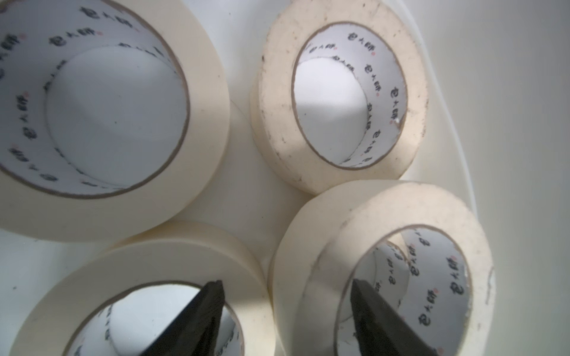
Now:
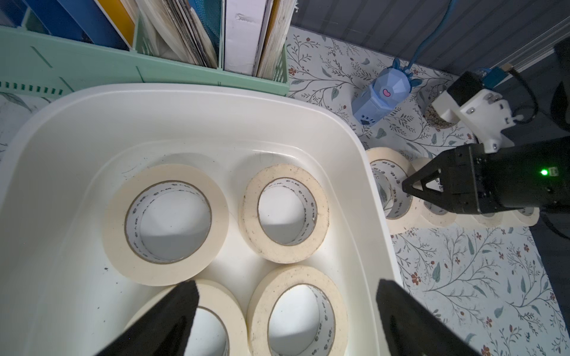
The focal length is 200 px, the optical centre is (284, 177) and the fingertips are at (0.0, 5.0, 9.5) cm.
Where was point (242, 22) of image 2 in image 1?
out of view
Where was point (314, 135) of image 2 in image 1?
out of view
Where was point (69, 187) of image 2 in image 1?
out of view
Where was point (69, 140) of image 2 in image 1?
out of view
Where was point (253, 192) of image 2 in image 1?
[282, 49]
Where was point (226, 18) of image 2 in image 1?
out of view
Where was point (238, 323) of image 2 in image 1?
[256, 306]
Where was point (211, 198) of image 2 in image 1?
[186, 57]
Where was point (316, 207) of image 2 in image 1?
[405, 97]
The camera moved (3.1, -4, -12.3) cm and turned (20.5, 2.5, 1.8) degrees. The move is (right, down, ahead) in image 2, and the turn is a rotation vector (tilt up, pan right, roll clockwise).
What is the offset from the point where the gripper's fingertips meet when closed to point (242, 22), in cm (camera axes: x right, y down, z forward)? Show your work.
Same point in image 1: out of view, so can't triangulate
Depth by eye ≈ 22.2 cm
Right of the camera ≈ -4.7 cm
Down from the camera ≈ -16.2 cm
Offset = (right, down, depth) - fingertips = (-4.7, -16.2, 22.2) - (0.0, 5.0, 9.5) = (-4.7, -21.2, 12.7) cm
Between the fingers? no
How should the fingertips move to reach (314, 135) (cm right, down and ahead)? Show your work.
Same point in image 1: out of view, so can't triangulate
Depth by eye ≈ 27.7 cm
Right of the camera ≈ 4.1 cm
Down from the camera ≈ -5.5 cm
Offset = (right, down, depth) - fingertips = (4.1, -5.5, 27.7) - (0.0, 5.0, 9.5) = (4.1, -10.5, 18.2) cm
Between the fingers? no
